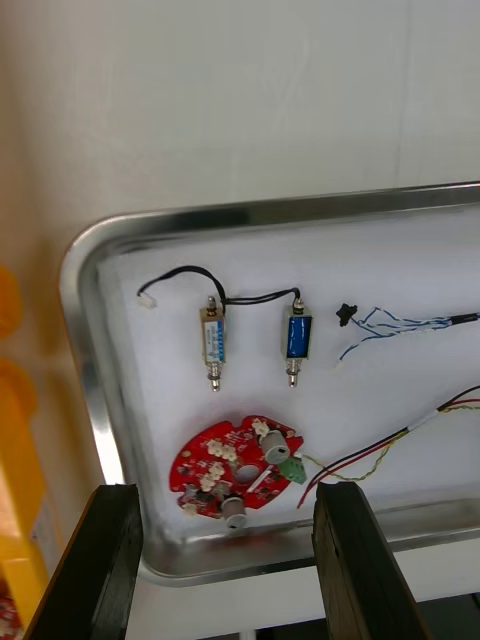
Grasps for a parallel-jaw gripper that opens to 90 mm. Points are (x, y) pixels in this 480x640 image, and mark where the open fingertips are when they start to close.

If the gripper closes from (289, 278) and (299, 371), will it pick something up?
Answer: No

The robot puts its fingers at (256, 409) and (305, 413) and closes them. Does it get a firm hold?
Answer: No

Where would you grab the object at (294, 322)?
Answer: [[265, 350], [320, 350]]

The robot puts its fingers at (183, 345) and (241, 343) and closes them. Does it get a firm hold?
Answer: Yes

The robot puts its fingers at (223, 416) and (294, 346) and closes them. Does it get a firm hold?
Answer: No

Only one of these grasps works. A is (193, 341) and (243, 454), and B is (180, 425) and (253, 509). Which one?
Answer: B

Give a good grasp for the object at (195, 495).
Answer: [[203, 413], [253, 509]]

